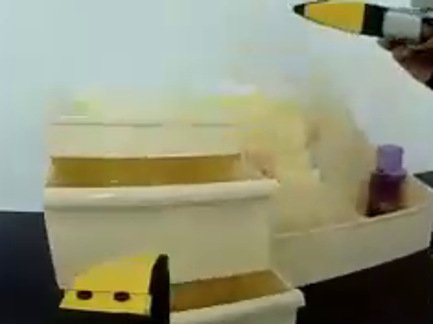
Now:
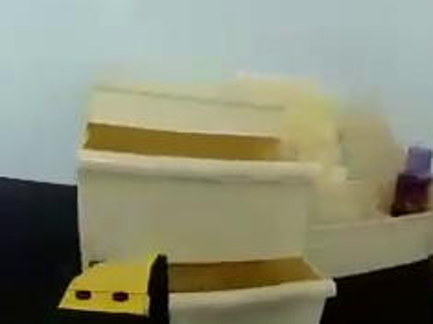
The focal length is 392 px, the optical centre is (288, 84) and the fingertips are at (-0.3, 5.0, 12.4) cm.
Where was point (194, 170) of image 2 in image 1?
[156, 195]
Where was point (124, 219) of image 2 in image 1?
[94, 252]
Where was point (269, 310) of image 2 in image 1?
out of view
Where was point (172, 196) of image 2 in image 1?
[137, 223]
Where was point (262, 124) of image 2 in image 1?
[219, 142]
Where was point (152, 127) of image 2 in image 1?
[112, 156]
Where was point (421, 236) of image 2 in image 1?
[398, 234]
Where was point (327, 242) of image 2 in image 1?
[301, 249]
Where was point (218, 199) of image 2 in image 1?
[179, 223]
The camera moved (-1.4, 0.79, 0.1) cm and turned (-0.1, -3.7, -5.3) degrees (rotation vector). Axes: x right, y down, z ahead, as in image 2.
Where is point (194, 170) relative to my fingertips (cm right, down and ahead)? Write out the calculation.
Match in image 1: (156, 195)
Lens distortion: too large to triangulate
Depth ≈ 17.9 cm
Right of the camera ≈ -4.5 cm
Down from the camera ≈ 4.1 cm
Offset = (right, down, depth) − fingertips = (-4.5, 4.1, 17.9) − (-0.3, 5.0, 12.4) = (-4.2, -0.9, 5.5) cm
Between the fingers? no
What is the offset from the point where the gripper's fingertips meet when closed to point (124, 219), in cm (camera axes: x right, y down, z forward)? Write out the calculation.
Match in image 1: (94, 252)
Lens distortion: too large to triangulate
Depth ≈ 16.9 cm
Right of the camera ≈ -7.9 cm
Down from the camera ≈ 6.5 cm
Offset = (right, down, depth) − fingertips = (-7.9, 6.5, 16.9) − (-0.3, 5.0, 12.4) = (-7.6, 1.5, 4.5) cm
Between the fingers? no
